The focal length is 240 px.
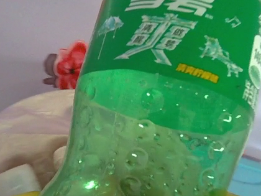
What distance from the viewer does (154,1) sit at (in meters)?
0.08

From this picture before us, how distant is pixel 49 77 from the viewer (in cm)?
42.7

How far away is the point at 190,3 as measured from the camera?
0.247 feet

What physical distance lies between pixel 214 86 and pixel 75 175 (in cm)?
4.8

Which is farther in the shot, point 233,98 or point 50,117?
point 50,117

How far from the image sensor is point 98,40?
0.271 ft

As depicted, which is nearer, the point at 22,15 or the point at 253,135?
the point at 22,15

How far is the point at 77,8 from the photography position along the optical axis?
34.3 cm

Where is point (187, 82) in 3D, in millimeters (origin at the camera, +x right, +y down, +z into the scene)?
(16, -4, 69)

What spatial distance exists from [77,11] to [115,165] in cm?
31.7

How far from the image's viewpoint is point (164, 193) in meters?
0.07

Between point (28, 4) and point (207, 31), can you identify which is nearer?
point (207, 31)

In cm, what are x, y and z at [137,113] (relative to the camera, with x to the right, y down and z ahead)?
(0.2, 0.4, 7.0)

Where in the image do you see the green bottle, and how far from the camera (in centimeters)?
(169,117), 6.8 centimeters

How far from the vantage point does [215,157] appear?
0.231 ft

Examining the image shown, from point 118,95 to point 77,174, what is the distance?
0.088ft

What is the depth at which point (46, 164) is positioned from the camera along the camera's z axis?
1.263 feet

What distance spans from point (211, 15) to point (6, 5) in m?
0.35
